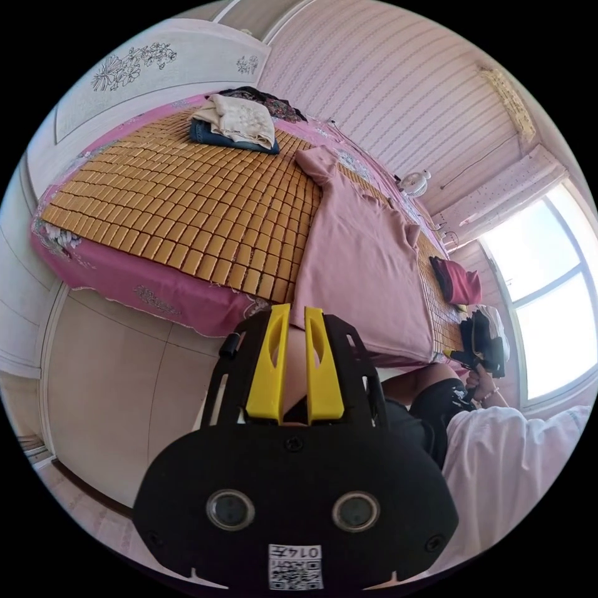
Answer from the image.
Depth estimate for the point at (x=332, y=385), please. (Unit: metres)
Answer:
I'd estimate 0.068 m.
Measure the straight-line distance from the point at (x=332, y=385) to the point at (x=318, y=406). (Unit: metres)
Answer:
Approximately 0.011 m.
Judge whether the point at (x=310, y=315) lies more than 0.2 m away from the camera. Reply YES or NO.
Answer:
NO
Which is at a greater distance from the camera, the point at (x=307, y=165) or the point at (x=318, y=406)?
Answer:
Farther: the point at (x=307, y=165)
